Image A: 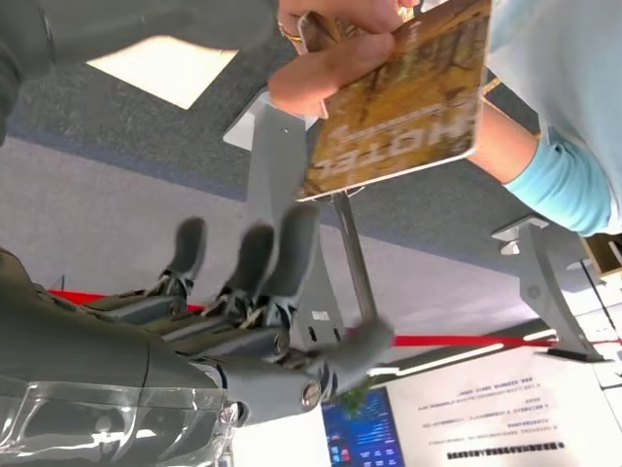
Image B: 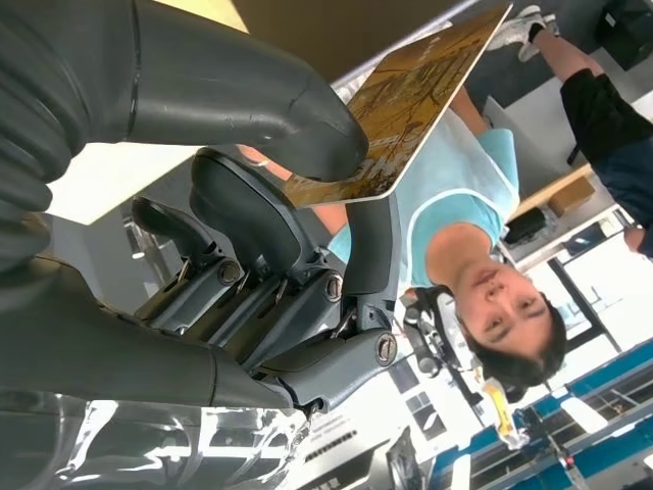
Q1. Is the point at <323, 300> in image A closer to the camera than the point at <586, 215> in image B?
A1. yep

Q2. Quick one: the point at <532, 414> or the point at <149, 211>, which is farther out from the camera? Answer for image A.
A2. the point at <532, 414>

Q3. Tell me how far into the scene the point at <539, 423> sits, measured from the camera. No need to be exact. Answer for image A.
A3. about 5.4 m

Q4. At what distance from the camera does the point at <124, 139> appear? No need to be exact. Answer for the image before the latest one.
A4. about 1.7 m

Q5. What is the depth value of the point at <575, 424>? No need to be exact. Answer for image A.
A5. about 5.1 m

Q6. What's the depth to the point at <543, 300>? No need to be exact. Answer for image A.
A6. about 2.9 m

